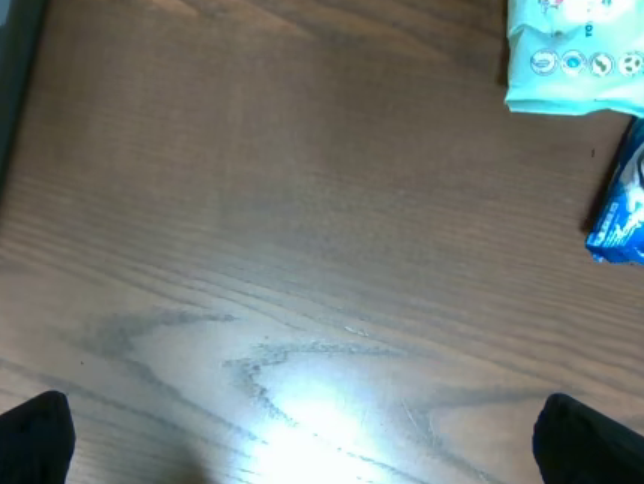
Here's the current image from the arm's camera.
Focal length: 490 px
1. find the forward offset of the green wipes packet from the fingertips along the approach axis
[mm]
Approximately 219 mm
2. Which way must you shift to be aligned with the green wipes packet: left or right?
Right
